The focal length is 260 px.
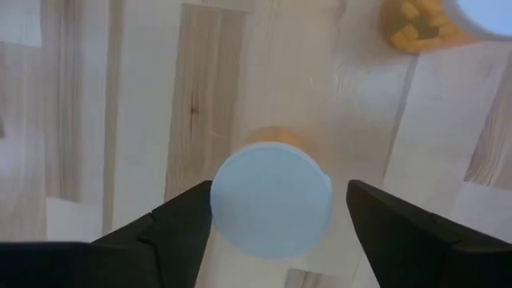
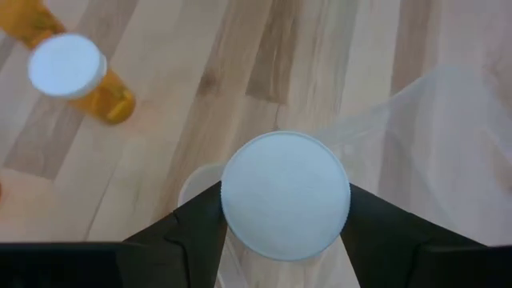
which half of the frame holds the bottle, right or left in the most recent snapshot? left
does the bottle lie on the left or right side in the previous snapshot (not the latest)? right
